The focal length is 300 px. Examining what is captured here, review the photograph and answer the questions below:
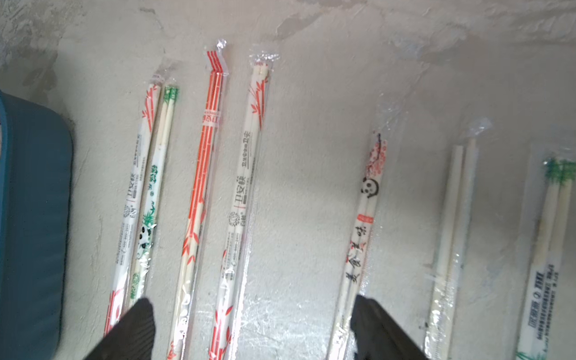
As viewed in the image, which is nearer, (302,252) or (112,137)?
(302,252)

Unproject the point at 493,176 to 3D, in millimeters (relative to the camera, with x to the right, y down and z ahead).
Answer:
(117, -3, 189)

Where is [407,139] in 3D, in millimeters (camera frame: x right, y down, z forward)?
(74, -25, 198)

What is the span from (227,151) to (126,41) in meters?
0.139

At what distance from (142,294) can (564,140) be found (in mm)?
292

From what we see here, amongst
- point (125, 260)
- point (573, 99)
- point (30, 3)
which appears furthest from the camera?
point (30, 3)

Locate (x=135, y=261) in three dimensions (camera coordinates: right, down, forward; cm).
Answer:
(-12.4, 6.1, 23.6)

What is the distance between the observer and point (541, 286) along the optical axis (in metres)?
0.182

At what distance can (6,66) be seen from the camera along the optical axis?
0.918 feet

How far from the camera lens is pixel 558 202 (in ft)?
0.597

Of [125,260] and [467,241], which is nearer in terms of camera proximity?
[467,241]

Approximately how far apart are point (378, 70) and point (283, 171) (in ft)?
0.293

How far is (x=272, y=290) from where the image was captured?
215 mm

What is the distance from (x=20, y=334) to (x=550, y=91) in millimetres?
384

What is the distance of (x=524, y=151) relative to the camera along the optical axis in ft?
0.610

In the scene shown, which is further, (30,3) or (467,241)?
(30,3)

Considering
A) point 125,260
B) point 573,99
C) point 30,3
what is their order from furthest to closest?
point 30,3 → point 125,260 → point 573,99

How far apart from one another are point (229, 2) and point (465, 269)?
235 millimetres

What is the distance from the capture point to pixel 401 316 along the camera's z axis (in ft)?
0.650

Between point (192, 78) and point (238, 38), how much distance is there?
48mm

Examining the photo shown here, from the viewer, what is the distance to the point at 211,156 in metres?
0.225

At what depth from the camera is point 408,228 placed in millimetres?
198

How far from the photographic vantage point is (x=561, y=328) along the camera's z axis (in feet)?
0.600
